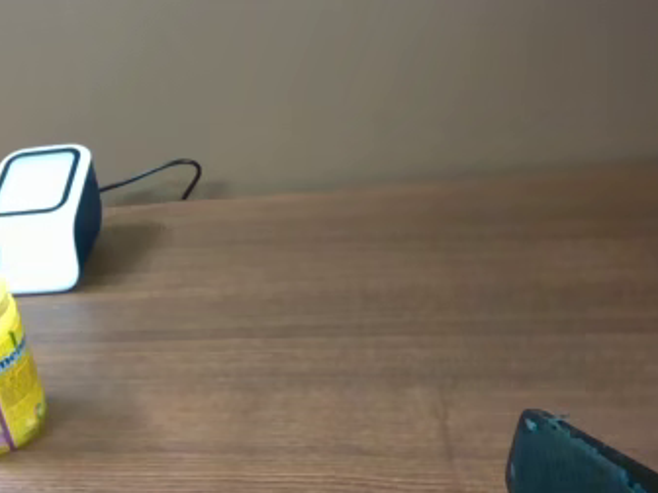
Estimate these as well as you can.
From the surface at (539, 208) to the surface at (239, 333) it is 0.283 m.
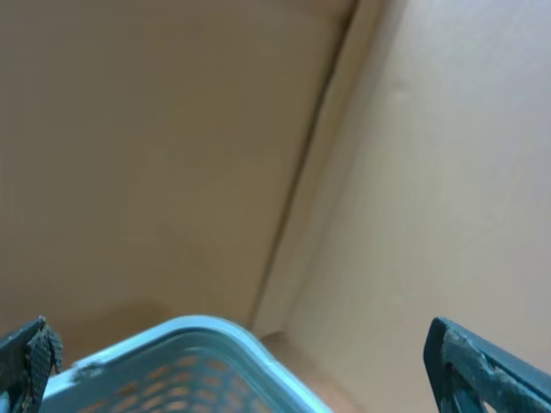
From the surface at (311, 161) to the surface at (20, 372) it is 0.609 m.
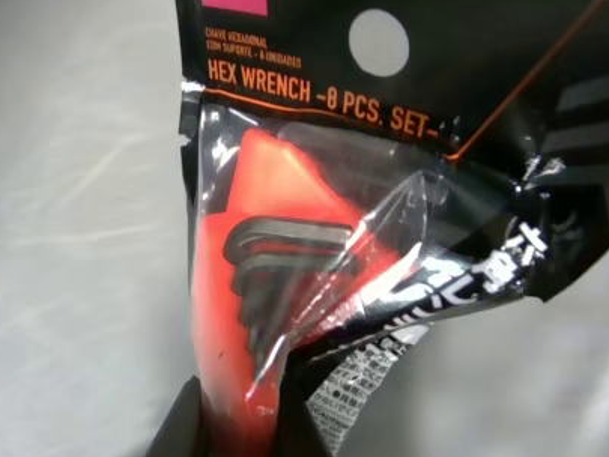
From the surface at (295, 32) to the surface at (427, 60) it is 0.030 m.
